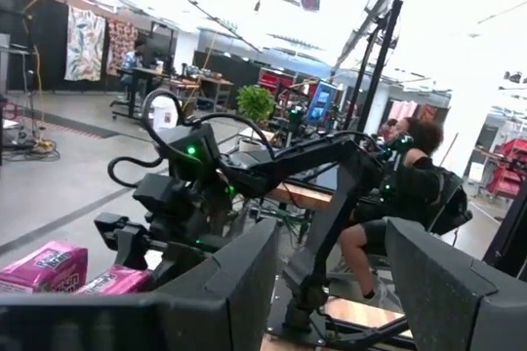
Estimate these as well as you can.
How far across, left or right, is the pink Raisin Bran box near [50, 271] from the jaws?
About 26.4 centimetres to the left.
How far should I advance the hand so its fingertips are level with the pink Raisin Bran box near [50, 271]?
Around 16.1 centimetres forward.
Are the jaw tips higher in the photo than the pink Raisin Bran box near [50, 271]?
Yes.
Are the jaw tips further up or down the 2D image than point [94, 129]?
In the 2D image, the jaw tips appear further down.
